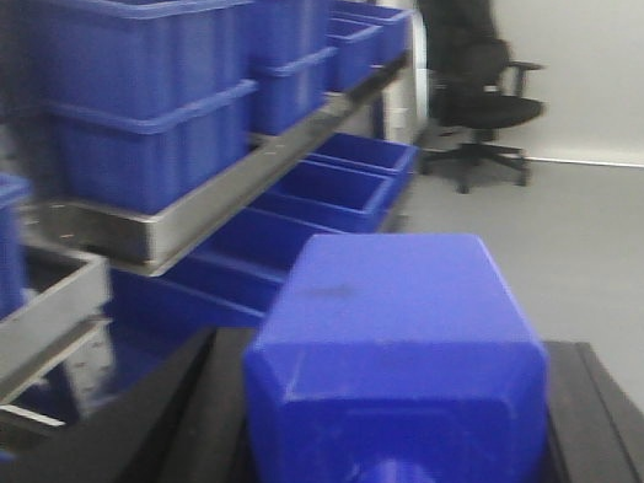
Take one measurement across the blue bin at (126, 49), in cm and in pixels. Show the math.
True size ≈ 30.7 cm
Edge pixels: (31, 49), (243, 49)
Size in pixels = 243 − 31 = 212 px
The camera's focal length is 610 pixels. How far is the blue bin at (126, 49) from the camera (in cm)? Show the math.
Distance from the camera = focal length × true size / size in pixels = 610 × 30.7 / 212 = 88.3 cm
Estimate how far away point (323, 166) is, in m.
2.126
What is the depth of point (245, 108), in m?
1.061
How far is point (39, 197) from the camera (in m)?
0.905
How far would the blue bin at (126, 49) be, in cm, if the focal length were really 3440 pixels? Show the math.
Distance from the camera = focal length × true size / size in pixels = 3440 × 30.7 / 212 = 498.2 cm
